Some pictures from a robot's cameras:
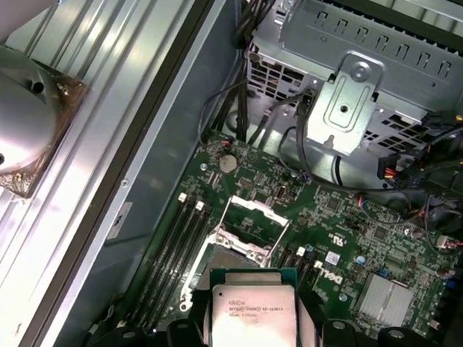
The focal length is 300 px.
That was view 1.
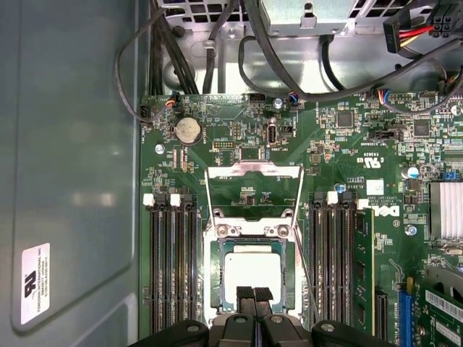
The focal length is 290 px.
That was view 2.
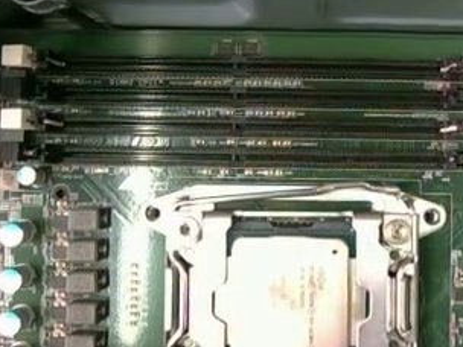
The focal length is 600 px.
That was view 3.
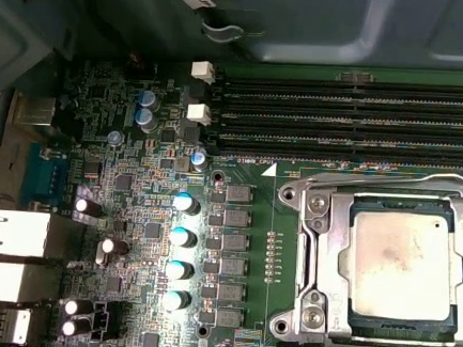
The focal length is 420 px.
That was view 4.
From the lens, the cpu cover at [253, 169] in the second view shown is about twenty-two centimetres away.
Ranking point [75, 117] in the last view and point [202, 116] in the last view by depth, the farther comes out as point [75, 117] in the last view.
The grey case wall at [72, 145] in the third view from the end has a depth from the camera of fifteen centimetres.
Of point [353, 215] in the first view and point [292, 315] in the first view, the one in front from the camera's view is point [292, 315] in the first view.
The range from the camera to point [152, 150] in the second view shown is twenty-three centimetres.
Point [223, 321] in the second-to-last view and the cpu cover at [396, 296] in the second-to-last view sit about six centimetres from each other.
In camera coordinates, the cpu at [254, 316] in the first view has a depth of fourteen centimetres.
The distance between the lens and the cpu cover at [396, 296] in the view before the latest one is nineteen centimetres.
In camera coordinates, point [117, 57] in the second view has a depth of nineteen centimetres.
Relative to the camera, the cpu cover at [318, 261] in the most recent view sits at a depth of seventeen centimetres.
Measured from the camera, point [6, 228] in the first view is thirty-six centimetres away.
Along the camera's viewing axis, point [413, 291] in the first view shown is thirty-one centimetres out.
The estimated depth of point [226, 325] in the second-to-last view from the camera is twenty centimetres.
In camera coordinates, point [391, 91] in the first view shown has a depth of twenty-five centimetres.
